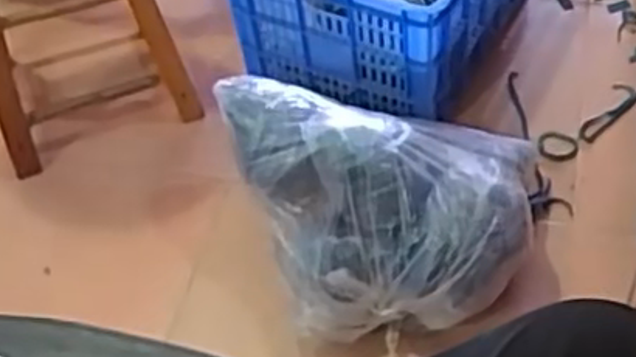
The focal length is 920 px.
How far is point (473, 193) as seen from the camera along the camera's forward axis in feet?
3.78

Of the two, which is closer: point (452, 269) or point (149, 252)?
point (452, 269)

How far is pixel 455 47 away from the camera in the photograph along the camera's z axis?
1.37m

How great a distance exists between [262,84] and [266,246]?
259 mm

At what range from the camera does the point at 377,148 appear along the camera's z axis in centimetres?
115.7

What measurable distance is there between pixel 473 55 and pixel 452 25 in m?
0.15

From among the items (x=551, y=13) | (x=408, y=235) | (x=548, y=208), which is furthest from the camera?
(x=551, y=13)

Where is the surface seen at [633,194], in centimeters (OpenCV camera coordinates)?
(49.0, 2.8, 139.0)

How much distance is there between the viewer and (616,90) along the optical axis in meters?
1.52

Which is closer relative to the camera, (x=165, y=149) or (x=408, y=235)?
(x=408, y=235)

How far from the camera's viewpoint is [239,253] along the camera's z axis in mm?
1415

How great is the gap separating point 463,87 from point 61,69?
27.76 inches

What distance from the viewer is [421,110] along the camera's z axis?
1415 millimetres

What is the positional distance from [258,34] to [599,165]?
0.58 m

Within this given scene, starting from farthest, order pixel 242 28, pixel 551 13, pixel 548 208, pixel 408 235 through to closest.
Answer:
pixel 551 13 → pixel 242 28 → pixel 548 208 → pixel 408 235

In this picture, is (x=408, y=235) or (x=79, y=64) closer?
(x=408, y=235)

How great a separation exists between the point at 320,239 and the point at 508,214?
24.2 centimetres

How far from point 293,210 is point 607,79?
25.53 inches

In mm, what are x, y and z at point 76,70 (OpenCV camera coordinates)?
(-408, -189, 1697)

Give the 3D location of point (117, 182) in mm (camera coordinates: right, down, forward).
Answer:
(-307, 3, 1540)

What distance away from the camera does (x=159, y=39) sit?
1505mm

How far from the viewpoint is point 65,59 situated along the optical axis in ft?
5.58

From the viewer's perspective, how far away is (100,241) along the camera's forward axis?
1490mm
